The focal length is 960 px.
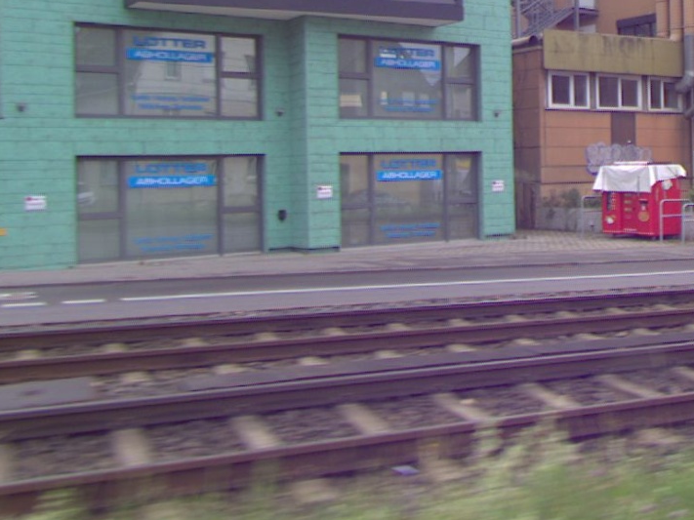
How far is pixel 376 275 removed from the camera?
15.3m

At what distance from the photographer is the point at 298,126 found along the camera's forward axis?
24.9 metres

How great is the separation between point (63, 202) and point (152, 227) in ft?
6.97

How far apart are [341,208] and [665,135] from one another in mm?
14606

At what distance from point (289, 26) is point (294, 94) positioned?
169 centimetres

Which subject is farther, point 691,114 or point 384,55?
point 691,114

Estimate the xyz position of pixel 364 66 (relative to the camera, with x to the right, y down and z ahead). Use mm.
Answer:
(471, -4905, 25659)

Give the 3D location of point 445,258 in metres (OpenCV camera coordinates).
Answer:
(1.93, -0.02, 18.94)

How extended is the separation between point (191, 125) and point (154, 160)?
1167mm

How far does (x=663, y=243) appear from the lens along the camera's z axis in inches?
846

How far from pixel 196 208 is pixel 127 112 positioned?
2859 millimetres

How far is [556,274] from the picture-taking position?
1447cm

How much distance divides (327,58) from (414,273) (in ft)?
35.4

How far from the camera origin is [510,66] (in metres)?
31.9

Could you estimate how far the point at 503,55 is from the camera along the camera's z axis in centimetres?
2725

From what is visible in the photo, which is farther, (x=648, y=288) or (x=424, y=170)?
(x=424, y=170)

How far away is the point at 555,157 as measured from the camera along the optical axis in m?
31.5

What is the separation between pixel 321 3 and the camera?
2407 cm

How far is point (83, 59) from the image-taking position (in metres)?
23.7

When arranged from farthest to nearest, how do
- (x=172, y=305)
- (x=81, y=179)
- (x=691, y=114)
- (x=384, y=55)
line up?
(x=691, y=114) > (x=384, y=55) > (x=81, y=179) > (x=172, y=305)

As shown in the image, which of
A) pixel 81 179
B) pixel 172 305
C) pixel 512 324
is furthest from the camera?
pixel 81 179

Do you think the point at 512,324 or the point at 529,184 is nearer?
the point at 512,324

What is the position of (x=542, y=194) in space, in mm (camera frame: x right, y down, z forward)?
(6319, -2003, 31019)
